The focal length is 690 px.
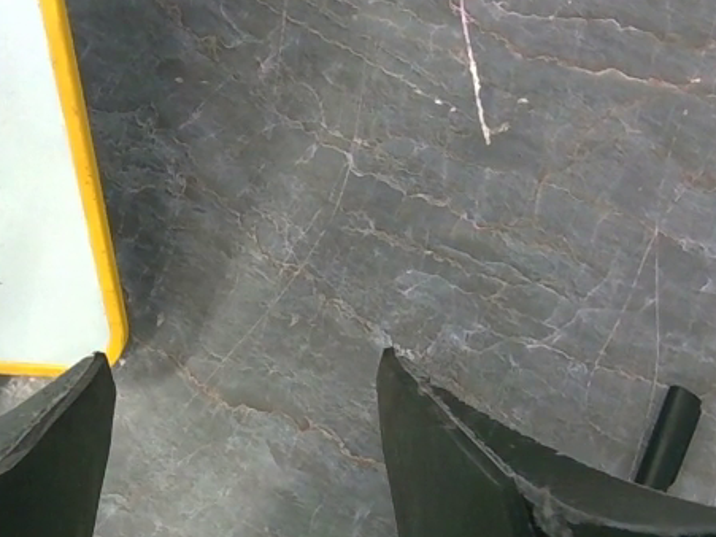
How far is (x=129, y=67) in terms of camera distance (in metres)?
0.305

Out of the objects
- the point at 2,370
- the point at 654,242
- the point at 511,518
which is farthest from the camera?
the point at 654,242

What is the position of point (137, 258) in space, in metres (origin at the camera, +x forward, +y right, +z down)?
(0.290, -0.097, -0.005)

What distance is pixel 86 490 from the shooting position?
114mm

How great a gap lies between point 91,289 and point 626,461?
8.39 inches

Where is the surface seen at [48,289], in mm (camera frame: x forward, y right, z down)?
(235, -112, 8)

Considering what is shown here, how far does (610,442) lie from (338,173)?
0.498 feet

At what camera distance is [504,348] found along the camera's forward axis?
286 mm

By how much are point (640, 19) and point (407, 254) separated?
140 millimetres

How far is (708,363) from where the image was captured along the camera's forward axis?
0.287m

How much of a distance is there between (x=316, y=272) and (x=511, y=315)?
81 millimetres

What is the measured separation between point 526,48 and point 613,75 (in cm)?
3.7

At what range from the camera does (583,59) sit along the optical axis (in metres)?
0.308

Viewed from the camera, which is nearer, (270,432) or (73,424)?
(73,424)

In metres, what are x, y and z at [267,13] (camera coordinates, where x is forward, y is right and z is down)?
(0.311, -0.042, -0.115)

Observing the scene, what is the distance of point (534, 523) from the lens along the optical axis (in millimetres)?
70

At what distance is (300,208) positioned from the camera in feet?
0.968

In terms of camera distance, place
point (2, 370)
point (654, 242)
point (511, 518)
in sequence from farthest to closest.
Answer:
point (654, 242), point (2, 370), point (511, 518)

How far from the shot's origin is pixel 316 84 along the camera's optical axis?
305 mm

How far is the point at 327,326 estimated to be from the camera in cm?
28.6

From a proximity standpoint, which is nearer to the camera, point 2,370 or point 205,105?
point 2,370

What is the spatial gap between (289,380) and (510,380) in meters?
0.088

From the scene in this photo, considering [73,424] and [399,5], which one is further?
[399,5]
